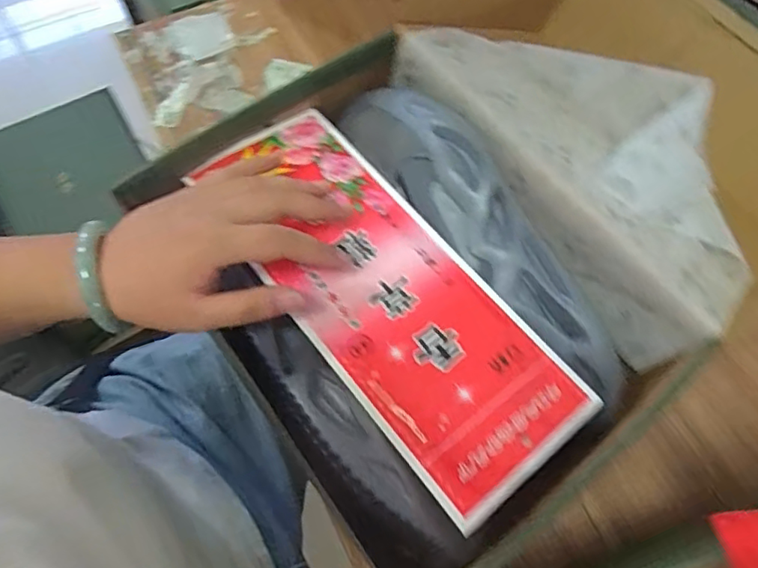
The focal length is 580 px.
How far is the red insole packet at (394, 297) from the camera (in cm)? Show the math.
Opposite edges: (260, 131), (532, 476)
Real size ≈ 28.9 cm
Size in pixels = √((532 - 260)² + (476 - 131)²) = 439 px
Depth = focal length · real size / size in pixels = 580 · 28.9 / 439 = 38.2 cm
